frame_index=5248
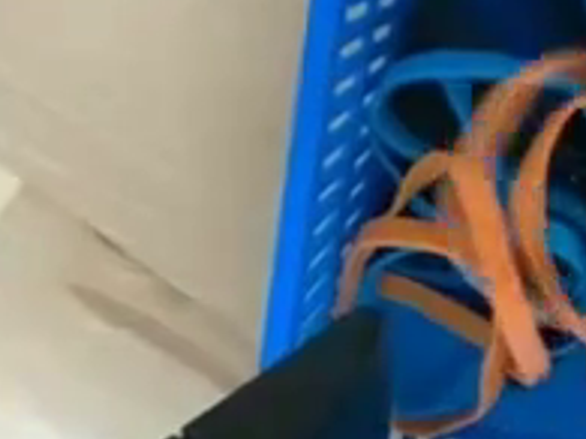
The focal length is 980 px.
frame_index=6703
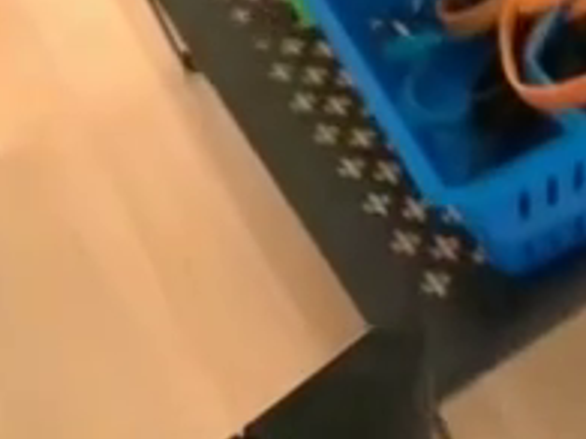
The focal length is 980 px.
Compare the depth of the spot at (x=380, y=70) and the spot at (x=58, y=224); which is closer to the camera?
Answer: The spot at (x=380, y=70)
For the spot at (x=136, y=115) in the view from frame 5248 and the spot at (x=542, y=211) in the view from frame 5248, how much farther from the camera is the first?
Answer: ~0.055 m
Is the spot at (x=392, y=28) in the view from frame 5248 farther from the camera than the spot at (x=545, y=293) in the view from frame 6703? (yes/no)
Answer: No
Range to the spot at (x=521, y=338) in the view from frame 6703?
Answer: ~0.244 m
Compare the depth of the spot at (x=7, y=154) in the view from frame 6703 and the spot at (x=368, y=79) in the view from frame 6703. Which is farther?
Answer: The spot at (x=7, y=154) in the view from frame 6703
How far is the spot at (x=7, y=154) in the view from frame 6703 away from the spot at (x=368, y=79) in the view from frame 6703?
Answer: ~0.369 m
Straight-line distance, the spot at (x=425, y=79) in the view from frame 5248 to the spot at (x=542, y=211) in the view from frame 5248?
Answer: ~0.035 m
